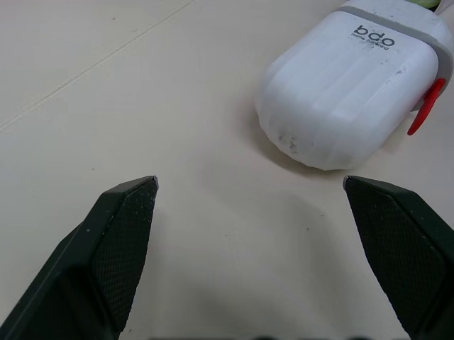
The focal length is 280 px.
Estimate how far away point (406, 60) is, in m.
0.117
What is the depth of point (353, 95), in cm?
10.9
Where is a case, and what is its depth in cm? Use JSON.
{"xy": [354, 78], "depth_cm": 11.2}
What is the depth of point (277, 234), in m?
0.109
